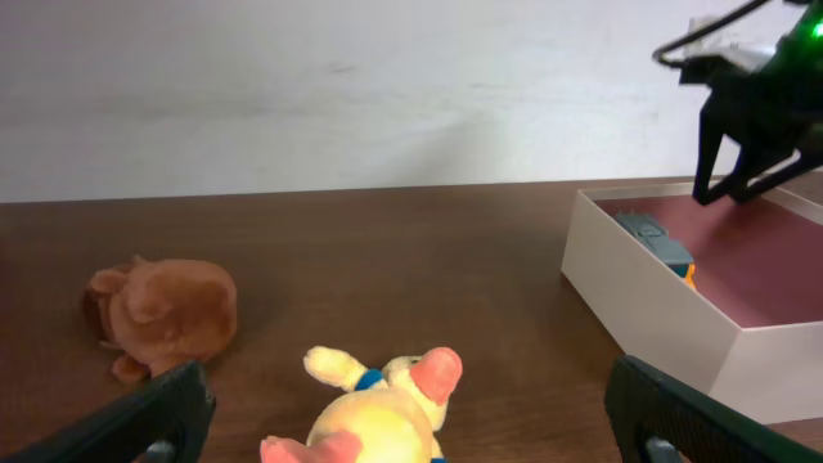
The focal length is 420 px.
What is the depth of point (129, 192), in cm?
57.3
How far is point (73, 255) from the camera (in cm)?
45.5
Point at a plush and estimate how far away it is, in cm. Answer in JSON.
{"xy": [161, 304], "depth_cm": 28.7}
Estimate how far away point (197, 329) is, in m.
0.300
